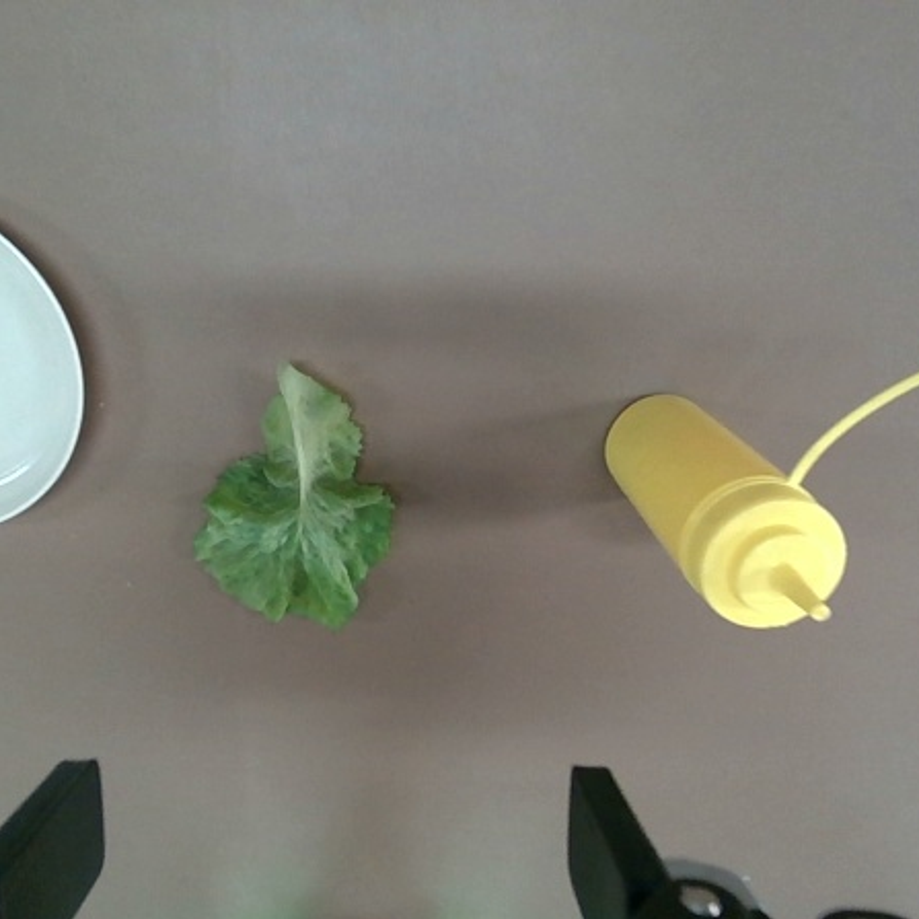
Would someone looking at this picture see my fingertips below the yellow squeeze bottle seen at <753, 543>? Yes.
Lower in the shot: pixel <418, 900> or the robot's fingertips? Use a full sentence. In the shot, pixel <418, 900> appears lower than the robot's fingertips.
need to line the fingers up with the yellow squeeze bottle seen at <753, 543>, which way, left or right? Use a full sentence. Relative to my fingers, the yellow squeeze bottle seen at <753, 543> is on my right.
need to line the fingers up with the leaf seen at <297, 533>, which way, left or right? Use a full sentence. Relative to my fingers, the leaf seen at <297, 533> is on my left.
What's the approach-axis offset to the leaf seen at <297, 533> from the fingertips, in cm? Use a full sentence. Along the gripper's pointing direction, the leaf seen at <297, 533> lies ahead of the fingertips by 32.3 cm.
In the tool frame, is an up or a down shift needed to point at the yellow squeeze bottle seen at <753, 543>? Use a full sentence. For pointing at the yellow squeeze bottle seen at <753, 543>, the required vertical shift in gripper coordinates is up.
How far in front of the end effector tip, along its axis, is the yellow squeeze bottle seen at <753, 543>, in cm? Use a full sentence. The gripper's remaining advance to be level with the yellow squeeze bottle seen at <753, 543> is 16.1 cm.
